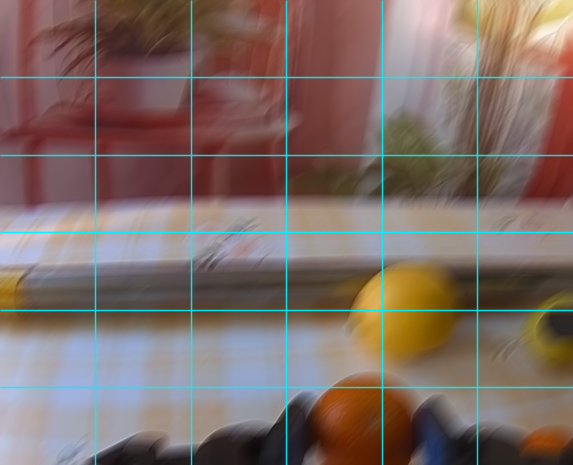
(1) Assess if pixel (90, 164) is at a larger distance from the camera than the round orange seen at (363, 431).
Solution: Yep
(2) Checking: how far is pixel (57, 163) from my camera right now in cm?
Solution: 71.0 cm
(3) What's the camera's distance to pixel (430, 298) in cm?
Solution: 25.9 cm
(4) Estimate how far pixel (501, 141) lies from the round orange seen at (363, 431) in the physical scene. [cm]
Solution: 67.8 cm
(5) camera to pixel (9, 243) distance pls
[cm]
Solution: 37.2 cm
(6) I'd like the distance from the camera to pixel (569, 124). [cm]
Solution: 66.5 cm
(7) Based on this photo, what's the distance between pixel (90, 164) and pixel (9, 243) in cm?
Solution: 36.8 cm
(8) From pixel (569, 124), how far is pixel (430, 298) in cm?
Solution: 59.3 cm
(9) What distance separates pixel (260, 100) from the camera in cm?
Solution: 67.4 cm
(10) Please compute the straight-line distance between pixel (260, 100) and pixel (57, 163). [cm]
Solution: 34.2 cm
